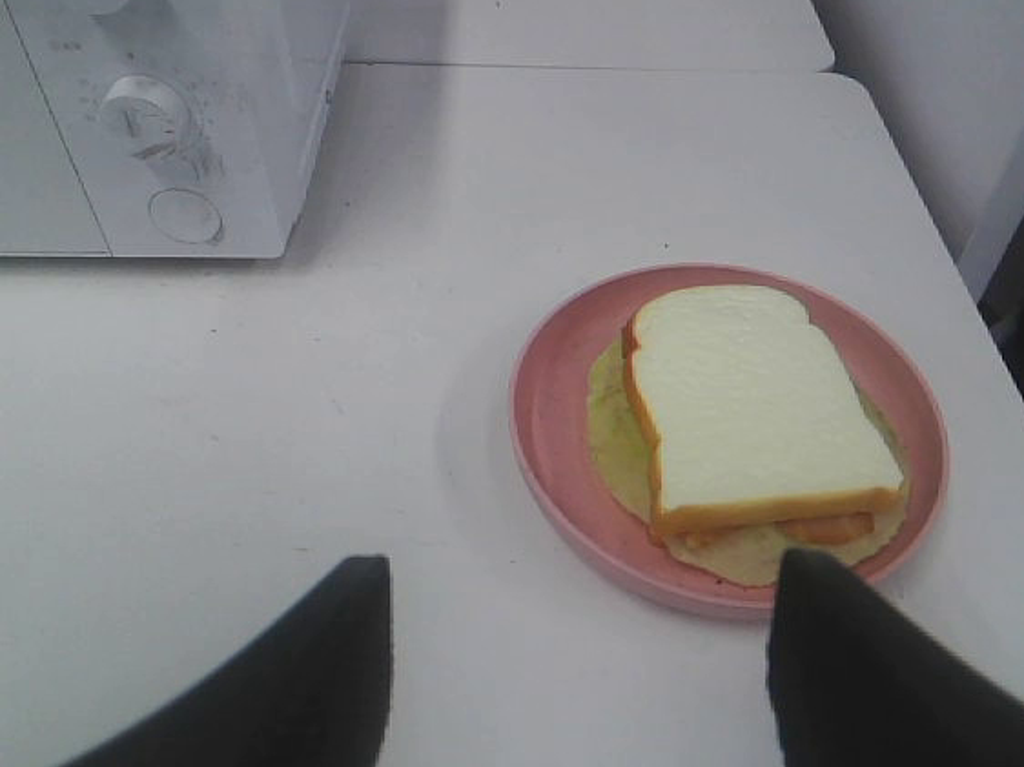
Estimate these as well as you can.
Operator: To bring the round button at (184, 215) to the sandwich, is the motion to the right or to the left in the image?
Robot: right
Operator: Which way along the image's horizontal axis does the round button need to go to meet the pink plate at (549, 385)? Reply with left or right.
Robot: right
Operator: With the sandwich as the reference, is the round button down or up on screen?
Robot: up
